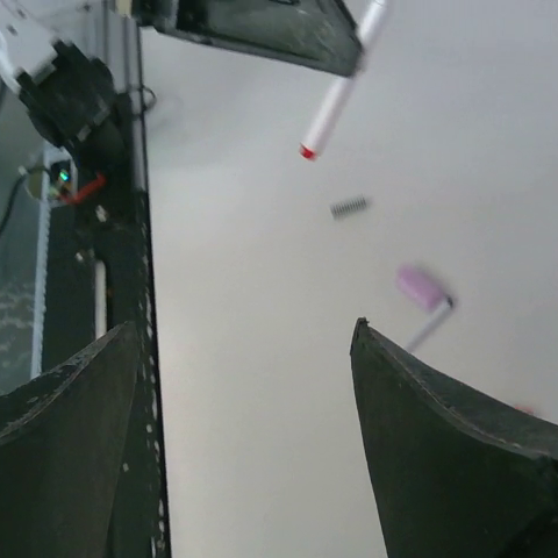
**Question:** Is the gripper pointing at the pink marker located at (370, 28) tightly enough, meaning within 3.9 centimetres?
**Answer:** No

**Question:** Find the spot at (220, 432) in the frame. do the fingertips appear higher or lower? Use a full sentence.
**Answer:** The fingertips are higher in the frame.

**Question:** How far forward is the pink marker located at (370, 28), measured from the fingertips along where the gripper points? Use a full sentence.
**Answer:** Measured along the approach axis, the fingertips are short of the pink marker located at (370, 28) by 0.136 metres.

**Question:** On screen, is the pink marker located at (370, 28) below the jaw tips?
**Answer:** No.

